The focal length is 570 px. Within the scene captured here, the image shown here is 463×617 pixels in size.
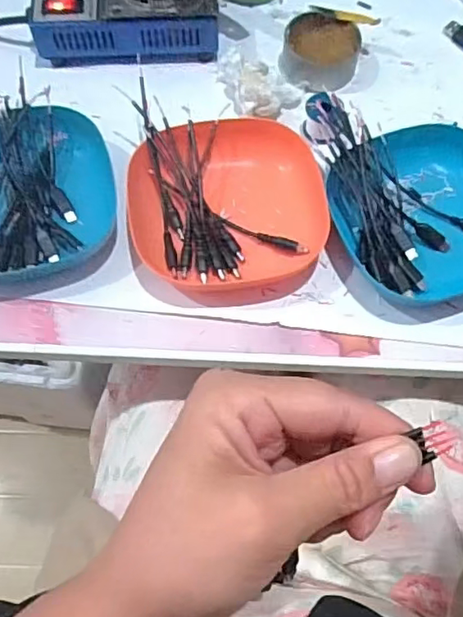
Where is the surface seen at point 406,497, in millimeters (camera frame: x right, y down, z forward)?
(129, 140, 407)

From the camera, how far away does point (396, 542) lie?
1.317ft

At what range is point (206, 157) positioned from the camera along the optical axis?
44.3 cm

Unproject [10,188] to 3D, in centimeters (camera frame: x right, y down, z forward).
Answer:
(-16.2, -8.7, 43.8)

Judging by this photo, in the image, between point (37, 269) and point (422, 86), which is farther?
point (422, 86)

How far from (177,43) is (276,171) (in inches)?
6.08

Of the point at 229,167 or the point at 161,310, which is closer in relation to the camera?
the point at 161,310

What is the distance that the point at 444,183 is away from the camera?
0.450 meters

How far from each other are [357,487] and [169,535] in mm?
62

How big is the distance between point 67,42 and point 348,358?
34.5 centimetres

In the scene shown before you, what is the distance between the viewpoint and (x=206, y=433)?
0.185m

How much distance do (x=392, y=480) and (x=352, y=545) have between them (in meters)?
0.258

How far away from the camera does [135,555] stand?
0.587 ft

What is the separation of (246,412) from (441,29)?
0.480 metres

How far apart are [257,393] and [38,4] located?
43.6cm

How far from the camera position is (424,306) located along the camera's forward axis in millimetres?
403

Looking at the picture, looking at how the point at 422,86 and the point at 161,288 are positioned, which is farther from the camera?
the point at 422,86

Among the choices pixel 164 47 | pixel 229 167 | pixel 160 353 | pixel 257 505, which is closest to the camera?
pixel 257 505

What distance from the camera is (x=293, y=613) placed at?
1.131 ft

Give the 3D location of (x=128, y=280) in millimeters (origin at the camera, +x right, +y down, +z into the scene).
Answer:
(-74, -19, 421)

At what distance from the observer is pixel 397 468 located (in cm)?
18.6

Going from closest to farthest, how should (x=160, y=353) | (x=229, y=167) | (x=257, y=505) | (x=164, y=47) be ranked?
(x=257, y=505) < (x=160, y=353) < (x=229, y=167) < (x=164, y=47)

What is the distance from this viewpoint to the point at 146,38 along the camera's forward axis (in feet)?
1.628
